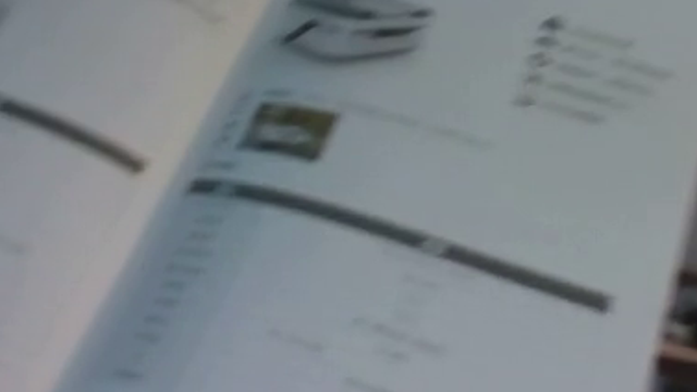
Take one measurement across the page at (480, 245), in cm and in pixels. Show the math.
Physical span ≈ 19.2 cm
Endpoints: (195, 169), (665, 294)
Span in the image = √((665 − 195)² + (294 − 169)²) = 486 px
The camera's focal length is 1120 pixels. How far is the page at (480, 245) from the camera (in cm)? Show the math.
Distance = focal length × physical span / span in the image = 1120 × 19.2 / 486 = 44.2 cm
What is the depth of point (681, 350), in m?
0.41
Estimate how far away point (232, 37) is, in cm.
50.9
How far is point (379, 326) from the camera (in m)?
0.41
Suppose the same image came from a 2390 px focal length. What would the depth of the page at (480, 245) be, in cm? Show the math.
Distance = focal length × physical span / span in the image = 2390 × 19.2 / 486 = 94.4 cm
